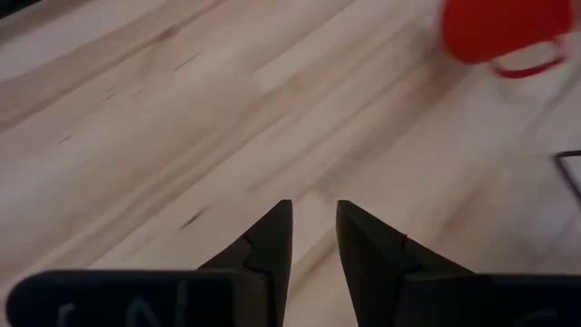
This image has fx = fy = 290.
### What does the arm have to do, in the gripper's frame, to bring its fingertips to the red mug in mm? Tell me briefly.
The move is 194 millimetres to the right, 88 millimetres up and 234 millimetres forward.

